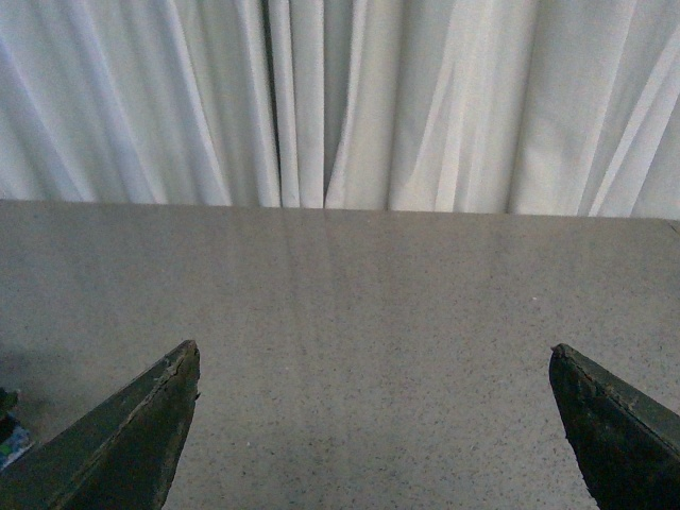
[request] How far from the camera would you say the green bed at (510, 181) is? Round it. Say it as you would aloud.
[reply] No green bed visible.
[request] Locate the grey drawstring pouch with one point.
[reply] Grey drawstring pouch not found.
